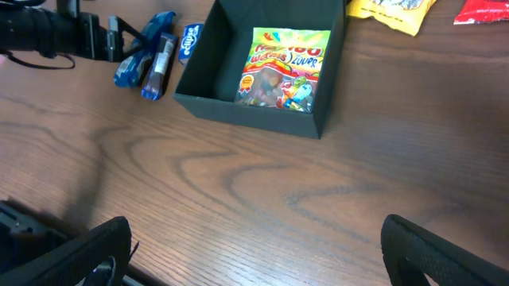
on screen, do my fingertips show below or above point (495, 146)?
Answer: below
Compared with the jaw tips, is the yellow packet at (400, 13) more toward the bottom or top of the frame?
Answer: top
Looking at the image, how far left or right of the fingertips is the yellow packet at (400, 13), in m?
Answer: right: 0.202 meters
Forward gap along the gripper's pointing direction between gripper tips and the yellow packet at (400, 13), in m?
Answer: 0.324 meters
